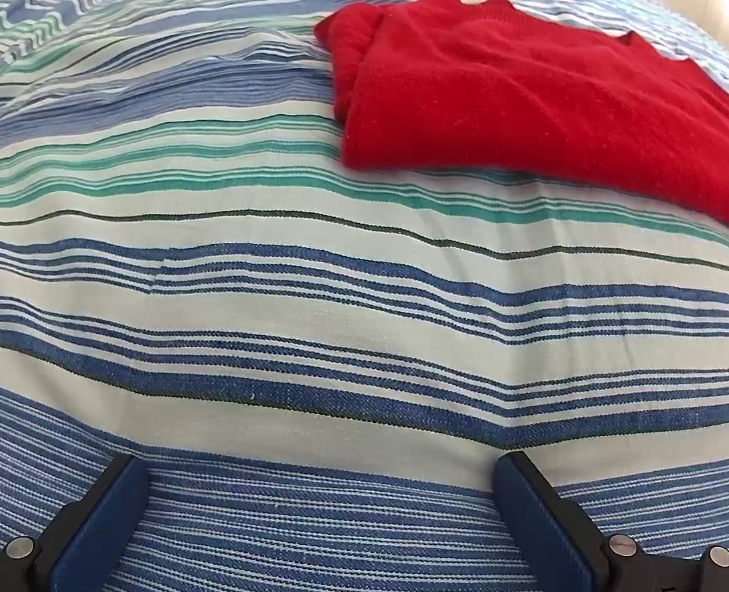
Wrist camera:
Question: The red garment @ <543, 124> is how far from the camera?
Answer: Approx. 5.3 inches

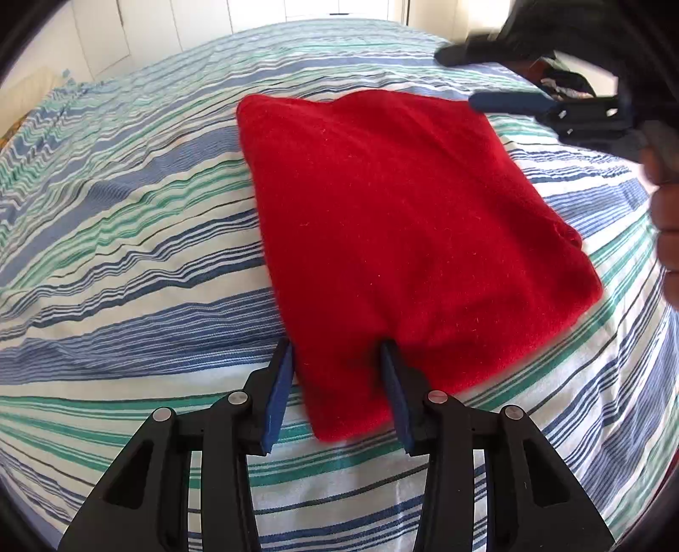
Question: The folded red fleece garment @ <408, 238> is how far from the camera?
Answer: Approx. 4.3 inches

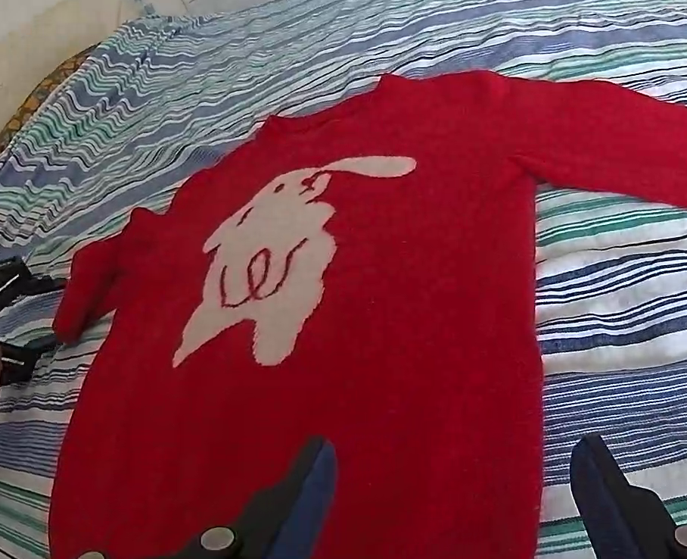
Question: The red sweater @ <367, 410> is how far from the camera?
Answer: Approx. 7.9 inches

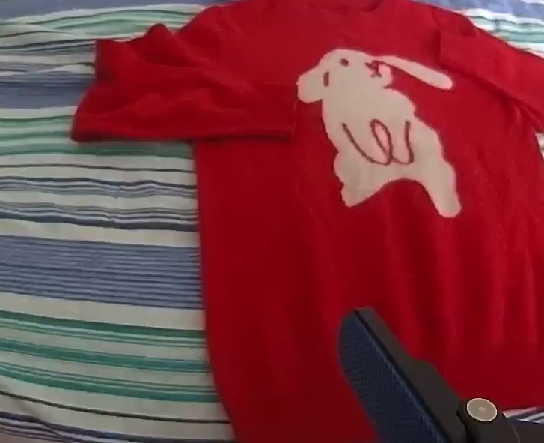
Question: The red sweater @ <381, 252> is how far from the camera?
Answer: Approx. 13.3 inches

